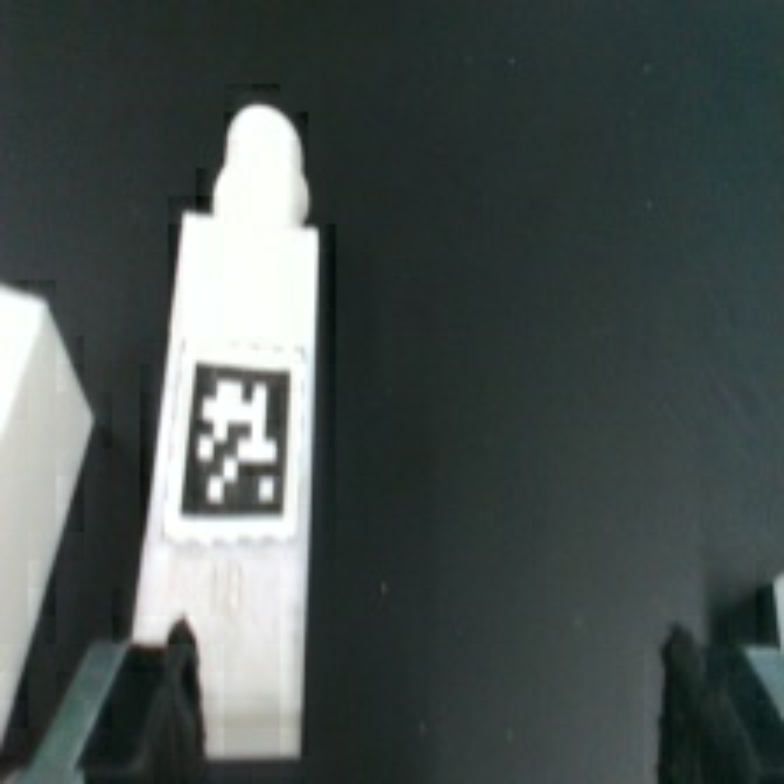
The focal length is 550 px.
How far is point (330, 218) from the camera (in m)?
0.17
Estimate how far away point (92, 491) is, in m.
0.14
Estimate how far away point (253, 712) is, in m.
0.10
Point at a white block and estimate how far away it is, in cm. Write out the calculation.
Location: (225, 540)
Edges: (160, 427), (310, 433)
Apparent span = √((310 - 160)² + (433 - 427)²) = 150 px
True span ≈ 3.0 cm
Distance = focal length · true span / apparent span = 550 · 3.0 / 150 = 11.0 cm
